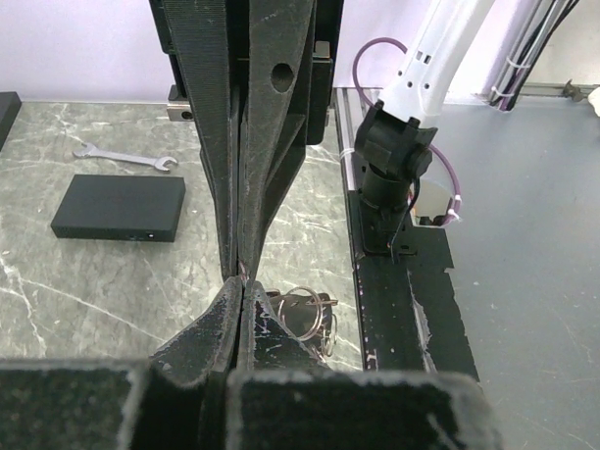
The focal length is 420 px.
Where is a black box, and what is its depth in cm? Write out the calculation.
Location: (116, 208)
Edge pixels: (59, 206), (181, 209)
Apparent size = sqrt((181 - 59)^2 + (209 - 206)^2) = 122 px
True size ≈ 16.5 cm
Distance = focal length * true size / apparent size = 420 * 16.5 / 122 = 56.8 cm
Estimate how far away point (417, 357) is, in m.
0.46
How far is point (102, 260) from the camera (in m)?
0.54
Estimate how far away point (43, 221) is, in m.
0.58
